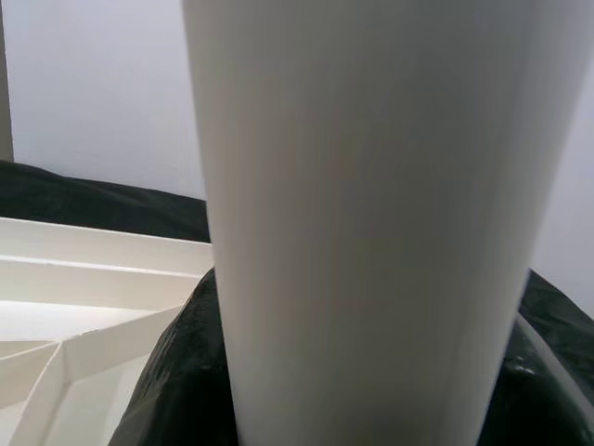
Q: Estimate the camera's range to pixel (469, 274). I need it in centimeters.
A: Approx. 5.0 centimeters
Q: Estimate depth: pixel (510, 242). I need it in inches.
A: Approx. 2.0 inches
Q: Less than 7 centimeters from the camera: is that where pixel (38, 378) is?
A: No
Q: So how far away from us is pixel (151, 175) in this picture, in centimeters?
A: Approx. 41.0 centimeters
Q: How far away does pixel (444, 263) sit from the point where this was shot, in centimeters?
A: Approx. 4.8 centimeters
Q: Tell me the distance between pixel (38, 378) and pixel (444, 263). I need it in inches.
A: Approx. 7.9 inches
